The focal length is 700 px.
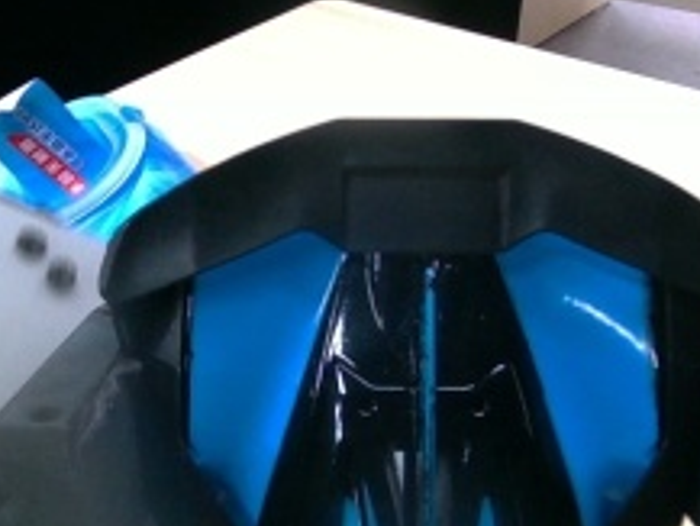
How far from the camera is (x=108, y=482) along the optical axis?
2.63 inches

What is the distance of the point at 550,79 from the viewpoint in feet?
1.593

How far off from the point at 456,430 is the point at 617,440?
18 millimetres

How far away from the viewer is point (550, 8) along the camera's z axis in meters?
1.781

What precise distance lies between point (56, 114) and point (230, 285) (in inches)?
10.73

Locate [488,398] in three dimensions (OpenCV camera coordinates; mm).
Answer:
(15, 15, 76)

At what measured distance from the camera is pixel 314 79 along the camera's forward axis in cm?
53.4

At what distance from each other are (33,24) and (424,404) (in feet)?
2.647

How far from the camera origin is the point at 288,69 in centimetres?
55.4

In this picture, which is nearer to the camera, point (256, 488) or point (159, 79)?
point (256, 488)

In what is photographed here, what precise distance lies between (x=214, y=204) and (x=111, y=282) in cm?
1.5

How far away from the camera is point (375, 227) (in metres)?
0.072

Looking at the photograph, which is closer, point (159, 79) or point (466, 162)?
point (466, 162)

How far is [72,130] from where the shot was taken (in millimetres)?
314

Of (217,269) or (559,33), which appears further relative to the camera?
(559,33)

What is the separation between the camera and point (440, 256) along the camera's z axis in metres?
0.074

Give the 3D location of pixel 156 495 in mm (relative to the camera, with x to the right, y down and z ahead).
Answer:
(-21, 25, 75)
